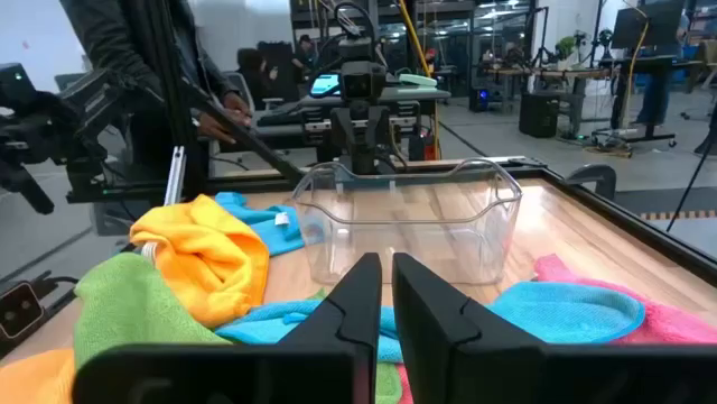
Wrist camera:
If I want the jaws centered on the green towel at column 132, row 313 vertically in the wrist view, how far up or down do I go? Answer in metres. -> down: 0.141 meters
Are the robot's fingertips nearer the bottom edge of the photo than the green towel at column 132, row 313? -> no
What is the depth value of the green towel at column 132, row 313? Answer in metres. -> 0.310 meters
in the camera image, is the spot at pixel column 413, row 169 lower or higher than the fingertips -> higher
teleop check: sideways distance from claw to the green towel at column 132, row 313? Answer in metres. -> left: 0.202 meters
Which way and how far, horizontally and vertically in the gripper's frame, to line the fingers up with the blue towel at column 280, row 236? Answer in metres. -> left: 0.122 meters and down: 0.177 meters
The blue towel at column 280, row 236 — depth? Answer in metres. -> 0.539 meters
